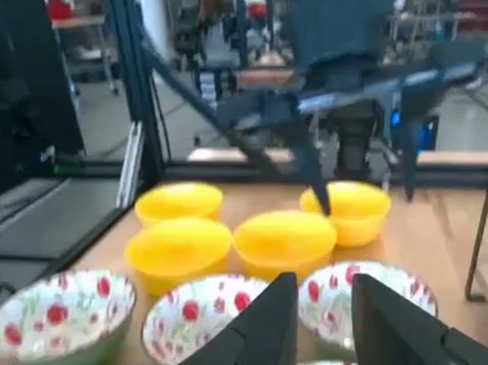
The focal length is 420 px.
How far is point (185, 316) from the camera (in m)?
0.430
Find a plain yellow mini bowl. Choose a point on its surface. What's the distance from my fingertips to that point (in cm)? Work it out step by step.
Where the fingertips would meet: pixel (327, 300), depth ≈ 10.9 cm
Plain yellow mini bowl: pixel (176, 200), depth ≈ 67.1 cm
Ahead = object depth − fingertip depth = 67.1 − 10.9 = 56.2 cm
Right of the fingertips ≈ -18.5 cm
Down from the fingertips ≈ -6.4 cm
Distance = √(ahead² + right² + down²) = √(56.2² + (-18.5)² + (-6.4)²) = 59.5 cm
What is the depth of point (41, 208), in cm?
291.3
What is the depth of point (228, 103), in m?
0.296
